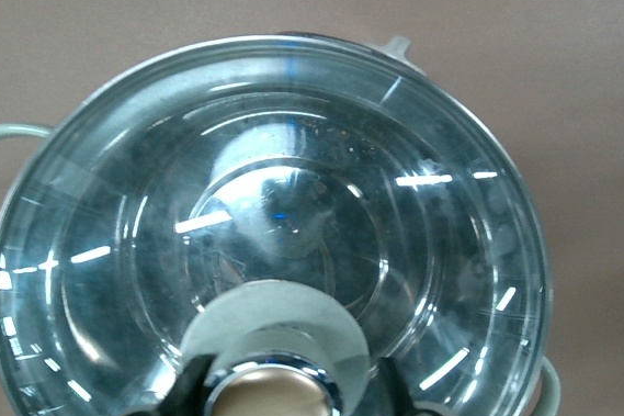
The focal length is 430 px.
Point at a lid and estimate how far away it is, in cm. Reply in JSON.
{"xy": [304, 159], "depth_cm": 24.0}
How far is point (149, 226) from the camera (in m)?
0.220
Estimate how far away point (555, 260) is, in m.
0.334
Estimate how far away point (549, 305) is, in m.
0.191
